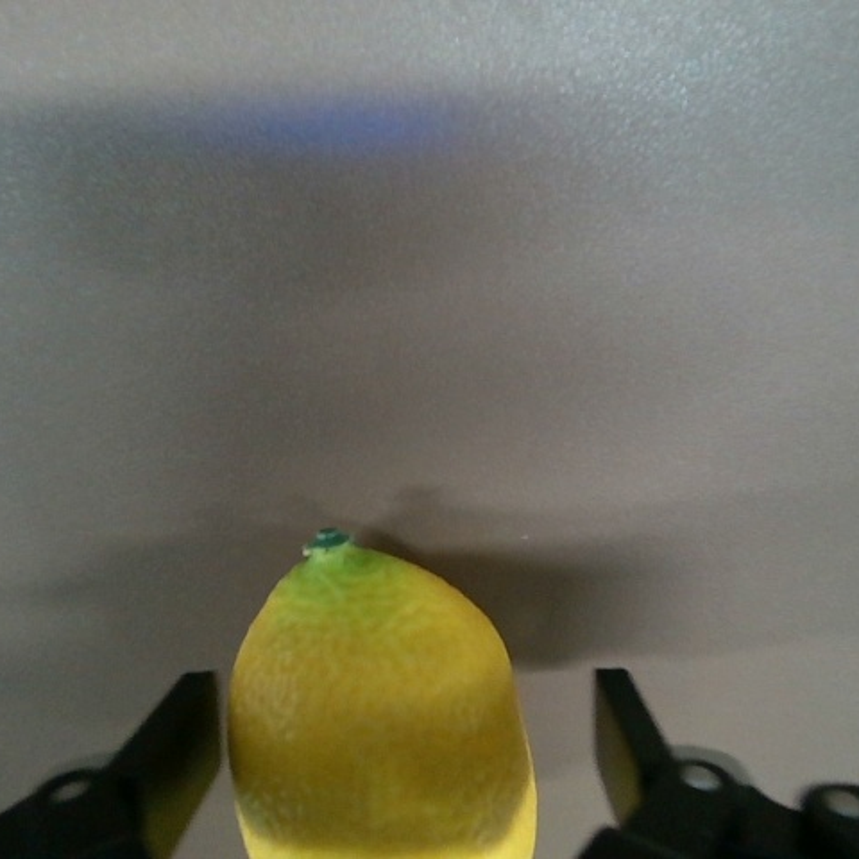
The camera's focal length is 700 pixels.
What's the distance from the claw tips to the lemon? 4.3 cm
